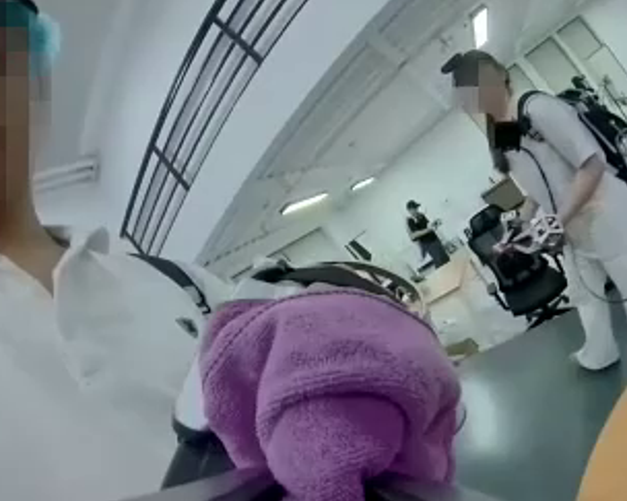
[request] Which is nearer in depth, point <496, 491> or point <312, 71>? Answer in a sentence.
[reply] Of point <496, 491> and point <312, 71>, the shallower in depth is point <496, 491>.
[request] Next, the distance between point <489, 242> and point <496, 491>. Answer in a sentence.
[reply] Between point <489, 242> and point <496, 491>, the distance is 6.2 ft.
[request] Let me know the depth of point <209, 67>. Answer in a sentence.
[reply] From the lens, point <209, 67> is about 8.7 ft away.
[request] Point <252, 58> farther than point <331, 52> by? Answer in a sentence.
[reply] From the camera, point <252, 58> is more distant than point <331, 52> by 1.3 ft.
